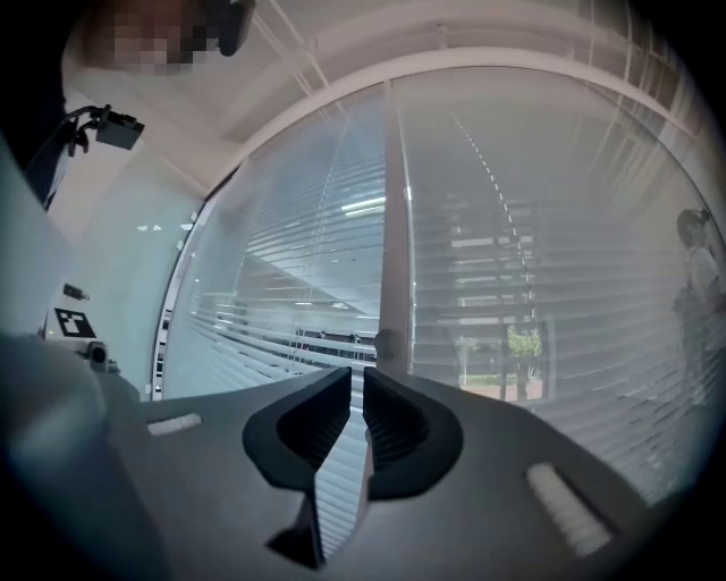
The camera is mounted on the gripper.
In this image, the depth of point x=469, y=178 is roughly 8.5 in.
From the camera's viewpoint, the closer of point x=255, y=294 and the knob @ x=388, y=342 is the knob @ x=388, y=342.
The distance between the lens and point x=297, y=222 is 15.0 in.
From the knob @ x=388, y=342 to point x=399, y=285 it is 2.5 in.
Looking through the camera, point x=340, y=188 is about 13.7 in away.
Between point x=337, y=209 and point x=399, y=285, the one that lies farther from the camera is point x=337, y=209.
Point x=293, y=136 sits 26.8 in from the camera.
